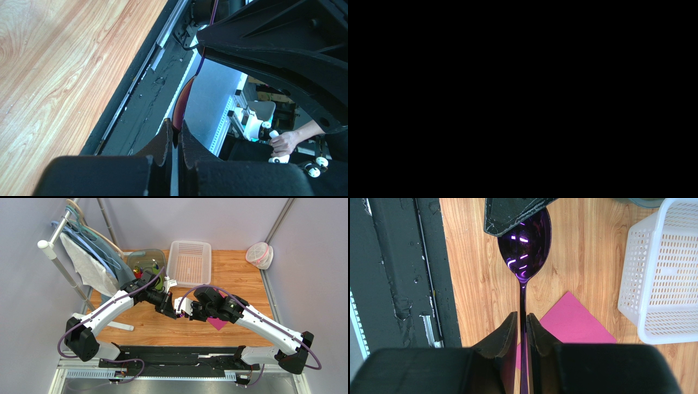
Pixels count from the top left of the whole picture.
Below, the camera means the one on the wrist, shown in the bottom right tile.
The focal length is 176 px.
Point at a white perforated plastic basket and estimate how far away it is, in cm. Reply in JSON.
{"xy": [664, 271], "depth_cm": 42.4}
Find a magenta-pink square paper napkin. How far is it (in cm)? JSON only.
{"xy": [572, 320], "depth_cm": 39.8}
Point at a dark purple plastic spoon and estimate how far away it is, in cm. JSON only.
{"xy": [525, 242], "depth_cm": 12.0}
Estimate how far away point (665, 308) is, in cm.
44.5
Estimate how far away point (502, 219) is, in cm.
11.2
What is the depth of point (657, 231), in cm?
27.9
